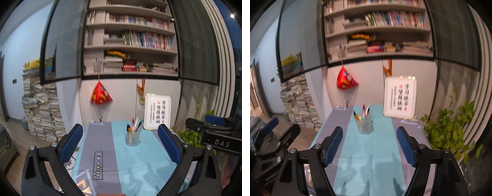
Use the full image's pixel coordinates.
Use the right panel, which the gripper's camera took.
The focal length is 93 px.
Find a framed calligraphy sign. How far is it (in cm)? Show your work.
Pixel: (399, 97)
Endpoints: (398, 118), (401, 75)
Span in pixels = sqrt((401 - 398)^2 + (118 - 75)^2) = 43 px
True span: about 25.0 cm
Depth = focal length * true span / span in pixels = 93 * 25.0 / 43 = 54.1 cm
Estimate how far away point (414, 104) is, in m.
0.487
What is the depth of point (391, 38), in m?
0.803
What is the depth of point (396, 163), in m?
0.285
